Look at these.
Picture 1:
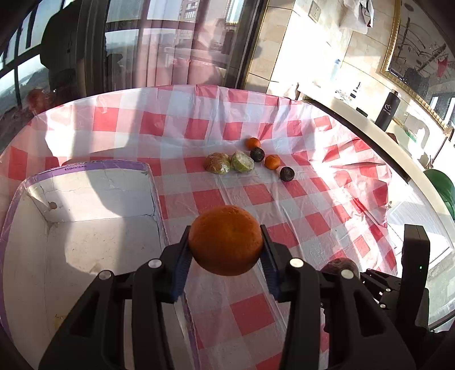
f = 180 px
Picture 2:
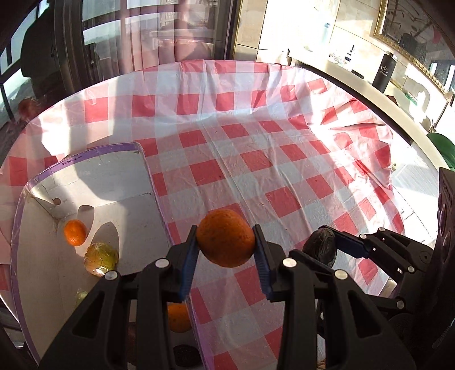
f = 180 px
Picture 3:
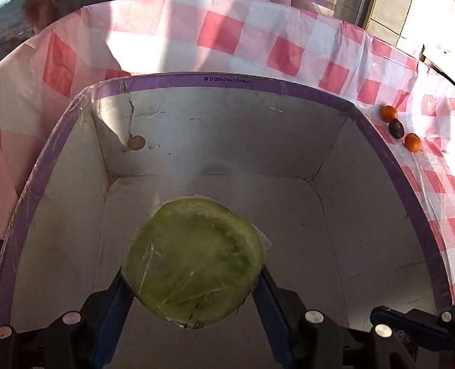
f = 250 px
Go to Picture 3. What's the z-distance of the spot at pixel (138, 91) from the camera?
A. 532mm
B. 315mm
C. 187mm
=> C
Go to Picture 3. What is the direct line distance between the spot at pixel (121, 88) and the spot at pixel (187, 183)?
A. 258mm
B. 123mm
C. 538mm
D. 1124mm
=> B
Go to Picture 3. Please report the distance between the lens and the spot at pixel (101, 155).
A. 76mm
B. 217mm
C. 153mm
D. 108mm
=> B
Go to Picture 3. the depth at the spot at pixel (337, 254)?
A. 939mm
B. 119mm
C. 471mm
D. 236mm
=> D
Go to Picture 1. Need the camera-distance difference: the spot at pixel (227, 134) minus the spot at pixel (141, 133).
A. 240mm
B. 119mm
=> B
